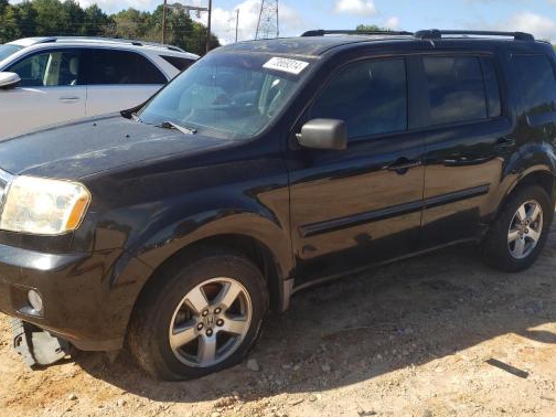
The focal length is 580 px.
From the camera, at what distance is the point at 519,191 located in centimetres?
478

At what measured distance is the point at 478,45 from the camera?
444 cm

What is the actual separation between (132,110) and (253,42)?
102cm

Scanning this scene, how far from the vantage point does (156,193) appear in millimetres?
2823

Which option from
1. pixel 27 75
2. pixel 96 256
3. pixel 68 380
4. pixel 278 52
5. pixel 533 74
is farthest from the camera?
pixel 27 75

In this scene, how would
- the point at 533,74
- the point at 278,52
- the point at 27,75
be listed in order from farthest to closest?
1. the point at 27,75
2. the point at 533,74
3. the point at 278,52

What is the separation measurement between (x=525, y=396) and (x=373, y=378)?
0.82 meters

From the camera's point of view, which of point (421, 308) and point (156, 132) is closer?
point (156, 132)

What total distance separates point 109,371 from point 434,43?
3.07 metres

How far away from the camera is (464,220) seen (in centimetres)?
438

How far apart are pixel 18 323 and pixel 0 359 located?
215 millimetres

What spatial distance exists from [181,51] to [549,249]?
17.4 ft

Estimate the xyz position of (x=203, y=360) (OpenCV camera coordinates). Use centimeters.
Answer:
(-41, 84, 319)

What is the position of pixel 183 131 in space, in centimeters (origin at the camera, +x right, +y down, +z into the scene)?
(-57, -46, 349)

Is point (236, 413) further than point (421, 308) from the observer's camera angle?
No

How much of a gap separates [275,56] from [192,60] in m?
4.22

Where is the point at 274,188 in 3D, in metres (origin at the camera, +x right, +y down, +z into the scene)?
(-0.02, -0.11, 3.21)

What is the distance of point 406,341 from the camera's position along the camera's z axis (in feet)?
12.3

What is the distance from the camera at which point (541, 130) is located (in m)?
4.79

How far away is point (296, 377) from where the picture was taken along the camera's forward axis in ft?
10.7

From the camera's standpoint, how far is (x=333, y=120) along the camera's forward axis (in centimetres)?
319

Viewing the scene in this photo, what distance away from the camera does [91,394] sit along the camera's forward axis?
304 centimetres

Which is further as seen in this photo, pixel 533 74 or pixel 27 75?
pixel 27 75
